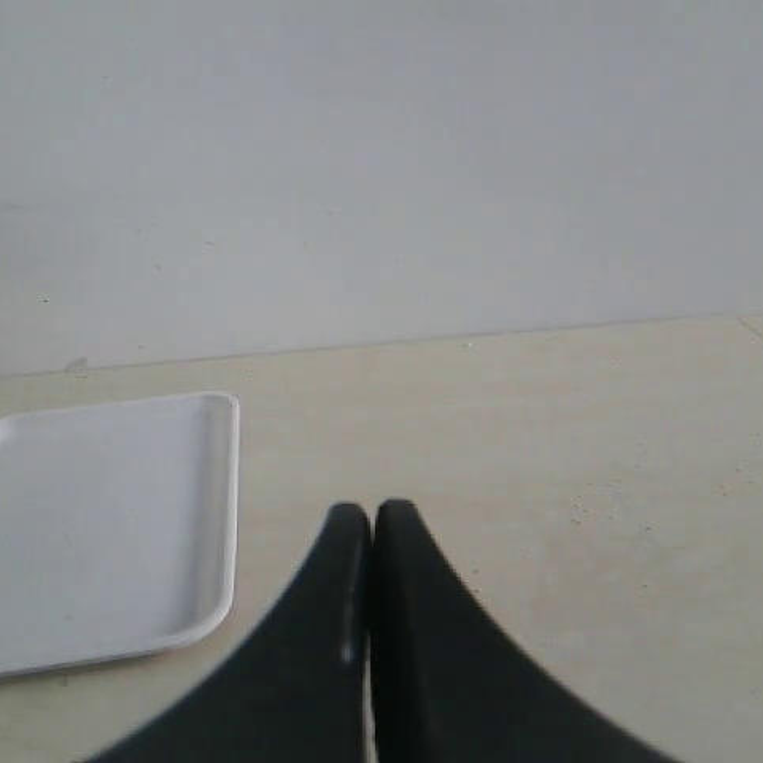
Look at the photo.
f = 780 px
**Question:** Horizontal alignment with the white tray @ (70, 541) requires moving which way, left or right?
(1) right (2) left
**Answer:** (2) left

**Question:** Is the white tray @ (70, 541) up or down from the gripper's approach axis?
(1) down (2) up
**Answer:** (1) down

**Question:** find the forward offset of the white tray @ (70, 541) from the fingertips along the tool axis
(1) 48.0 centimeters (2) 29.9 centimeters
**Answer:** (2) 29.9 centimeters

